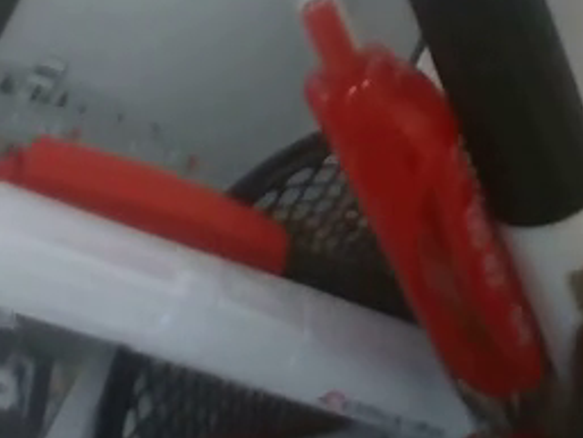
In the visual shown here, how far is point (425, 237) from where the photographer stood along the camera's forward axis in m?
0.15

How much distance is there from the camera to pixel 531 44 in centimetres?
13.6

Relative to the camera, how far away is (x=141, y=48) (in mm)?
340

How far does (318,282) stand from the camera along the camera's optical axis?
18.8 centimetres

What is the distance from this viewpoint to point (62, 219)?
16.7cm

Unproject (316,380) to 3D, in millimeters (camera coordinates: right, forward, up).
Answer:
(3, 181, -21)

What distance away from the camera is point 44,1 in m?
0.36

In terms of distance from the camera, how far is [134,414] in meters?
0.21

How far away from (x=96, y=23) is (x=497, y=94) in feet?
0.74

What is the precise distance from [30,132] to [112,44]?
3.0 cm

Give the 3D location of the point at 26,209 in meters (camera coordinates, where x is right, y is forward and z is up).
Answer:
(-0.031, 0.165, 0.001)

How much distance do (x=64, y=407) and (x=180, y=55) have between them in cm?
8.8

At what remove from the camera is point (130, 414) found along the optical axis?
0.21 m

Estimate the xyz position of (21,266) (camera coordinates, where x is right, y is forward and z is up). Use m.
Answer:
(-0.031, 0.164, -0.005)

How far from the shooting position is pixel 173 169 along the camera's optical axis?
1.051 ft

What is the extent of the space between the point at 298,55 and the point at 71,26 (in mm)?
68
